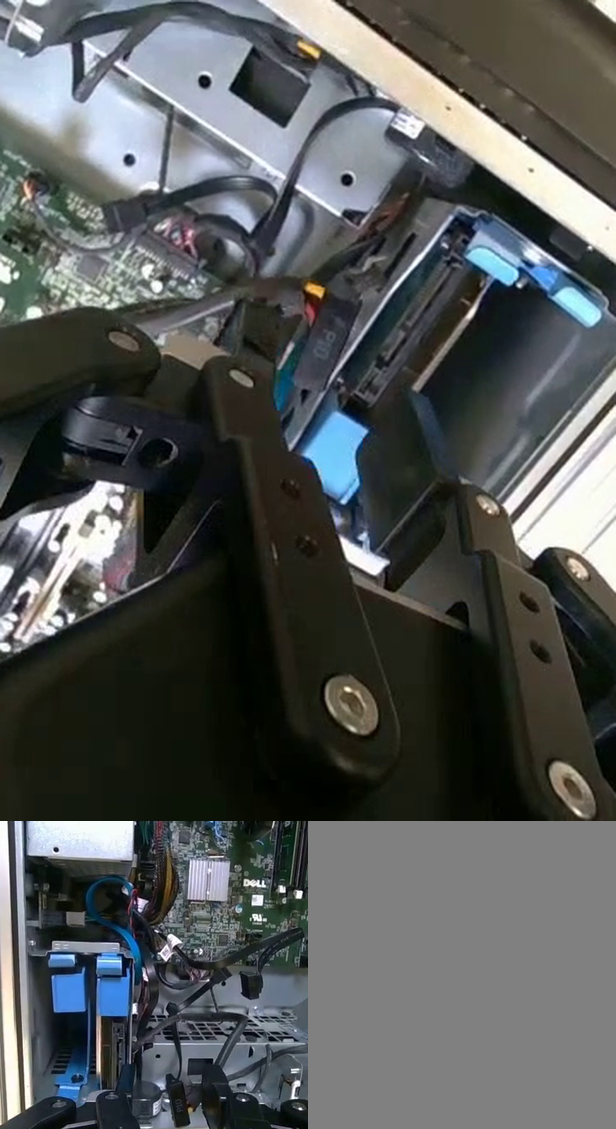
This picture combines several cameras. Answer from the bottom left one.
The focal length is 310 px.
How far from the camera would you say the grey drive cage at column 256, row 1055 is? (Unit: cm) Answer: 29.4 cm
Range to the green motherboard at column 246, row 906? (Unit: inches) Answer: 13.7 in
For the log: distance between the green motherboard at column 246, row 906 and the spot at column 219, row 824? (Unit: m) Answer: 0.090 m
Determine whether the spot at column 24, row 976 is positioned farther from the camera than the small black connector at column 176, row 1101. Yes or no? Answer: yes
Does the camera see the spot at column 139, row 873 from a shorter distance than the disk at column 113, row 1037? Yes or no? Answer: no
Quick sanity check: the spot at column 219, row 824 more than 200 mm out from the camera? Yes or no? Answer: yes
